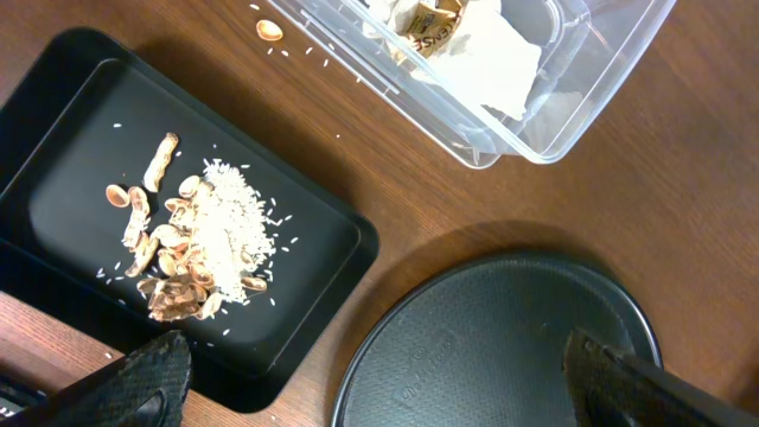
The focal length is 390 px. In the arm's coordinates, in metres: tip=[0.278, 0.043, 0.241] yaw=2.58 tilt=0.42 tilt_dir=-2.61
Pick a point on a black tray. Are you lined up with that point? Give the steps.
Black tray: at (90, 88)
Spot straight below the gripper: (322, 227)
Offset right in the picture ≈ -0.177 m
Offset up in the picture ≈ 0.111 m
Picture right, in the arm's axes = (cos(yaw), sin(yaw)) = (cos(2.58), sin(2.58)) = (-0.846, 0.533)
Picture up, in the arm's axes = (-sin(yaw), cos(yaw)) = (-0.533, -0.846)
Move = offset right * picture right + offset up * picture up = -0.177 * (-0.846, 0.533) + 0.111 * (-0.533, -0.846) = (0.091, -0.188) m
New position = tip + move = (0.278, 0.043) + (0.091, -0.188) = (0.369, -0.145) m
Length of the move = sqrt(0.091^2 + (-0.188)^2) = 0.209 m
Lined up (within 0.02 m)? 0.209 >= 0.02, so no
